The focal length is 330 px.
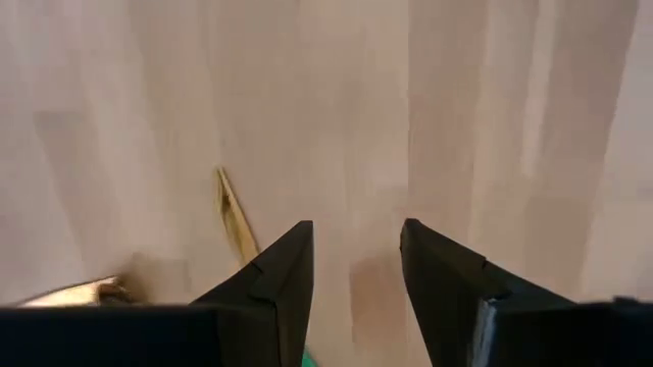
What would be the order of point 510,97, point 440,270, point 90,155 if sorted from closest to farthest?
point 440,270 < point 510,97 < point 90,155

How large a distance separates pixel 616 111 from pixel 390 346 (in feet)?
0.837

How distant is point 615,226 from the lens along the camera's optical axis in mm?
251

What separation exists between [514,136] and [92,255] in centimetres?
36.4

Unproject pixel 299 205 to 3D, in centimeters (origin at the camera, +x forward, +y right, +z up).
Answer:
(26.4, -2.1, -1.8)

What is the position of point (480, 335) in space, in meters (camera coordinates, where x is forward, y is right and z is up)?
(0.060, 0.028, -0.028)

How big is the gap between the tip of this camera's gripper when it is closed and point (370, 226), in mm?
159

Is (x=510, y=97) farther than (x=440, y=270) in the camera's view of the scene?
Yes

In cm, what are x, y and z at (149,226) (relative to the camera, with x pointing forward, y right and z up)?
(28.1, -15.1, -3.7)

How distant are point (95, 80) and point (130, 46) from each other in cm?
3.9

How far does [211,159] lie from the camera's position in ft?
0.846

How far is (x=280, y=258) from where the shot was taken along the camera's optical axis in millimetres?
77

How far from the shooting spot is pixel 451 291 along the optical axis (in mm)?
71

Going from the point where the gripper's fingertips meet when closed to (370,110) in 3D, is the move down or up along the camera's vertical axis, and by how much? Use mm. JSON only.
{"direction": "up", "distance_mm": 71}

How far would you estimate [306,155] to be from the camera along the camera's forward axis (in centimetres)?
25.1

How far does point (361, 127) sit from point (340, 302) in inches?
6.04

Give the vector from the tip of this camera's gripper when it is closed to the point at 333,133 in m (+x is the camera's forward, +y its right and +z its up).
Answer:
(0.136, -0.005, 0.056)

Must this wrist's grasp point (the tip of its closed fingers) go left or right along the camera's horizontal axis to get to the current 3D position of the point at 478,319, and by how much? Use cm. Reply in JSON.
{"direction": "right", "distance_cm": 1.8}

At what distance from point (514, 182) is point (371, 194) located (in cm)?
10.7

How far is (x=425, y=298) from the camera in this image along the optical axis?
8.4 centimetres

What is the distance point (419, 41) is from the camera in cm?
22.1

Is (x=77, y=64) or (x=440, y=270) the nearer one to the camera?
(x=440, y=270)

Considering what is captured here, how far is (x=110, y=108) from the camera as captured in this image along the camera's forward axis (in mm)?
251

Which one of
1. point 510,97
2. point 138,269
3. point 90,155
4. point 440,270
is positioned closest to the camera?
point 440,270

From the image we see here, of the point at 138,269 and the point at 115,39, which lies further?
the point at 138,269

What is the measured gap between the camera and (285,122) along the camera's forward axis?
24.5 centimetres

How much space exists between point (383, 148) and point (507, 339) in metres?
0.200
